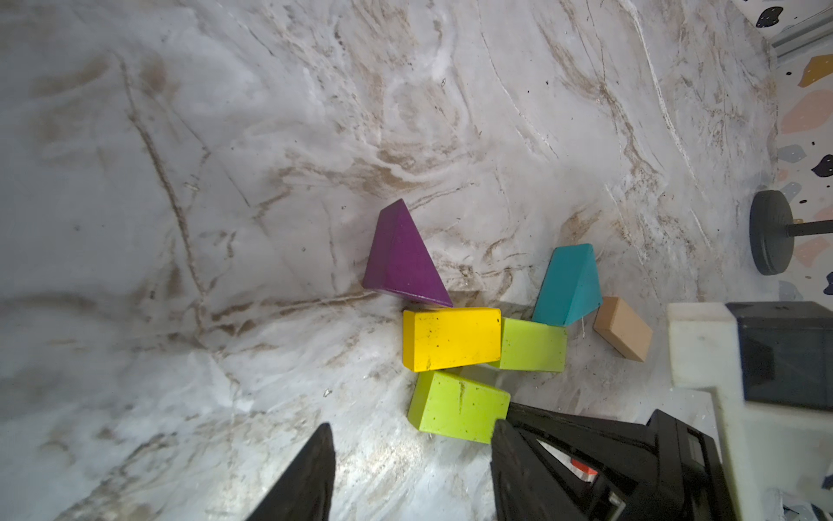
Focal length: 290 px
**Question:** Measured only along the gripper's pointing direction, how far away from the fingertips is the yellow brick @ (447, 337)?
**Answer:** 7 cm

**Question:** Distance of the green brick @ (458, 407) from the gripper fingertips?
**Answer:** 8 cm

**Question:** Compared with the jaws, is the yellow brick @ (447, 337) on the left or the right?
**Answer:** right

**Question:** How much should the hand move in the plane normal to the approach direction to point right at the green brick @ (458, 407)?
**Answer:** right 3 cm, down 5 cm

